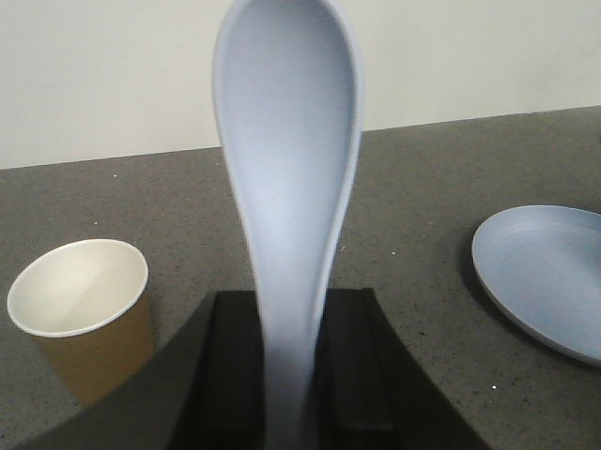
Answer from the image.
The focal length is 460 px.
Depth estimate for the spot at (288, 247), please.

11.3 centimeters.

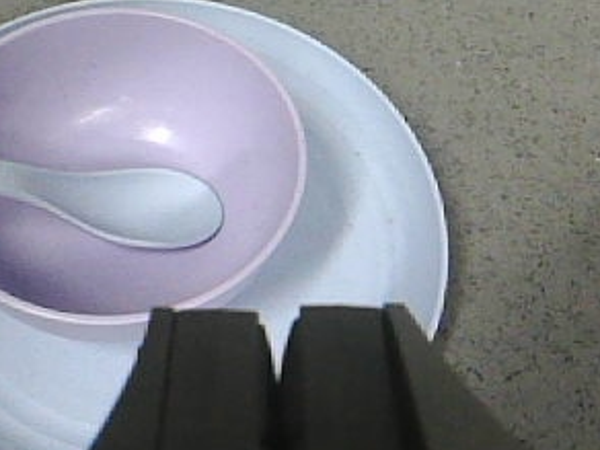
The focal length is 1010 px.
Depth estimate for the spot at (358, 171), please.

41.7 centimeters.

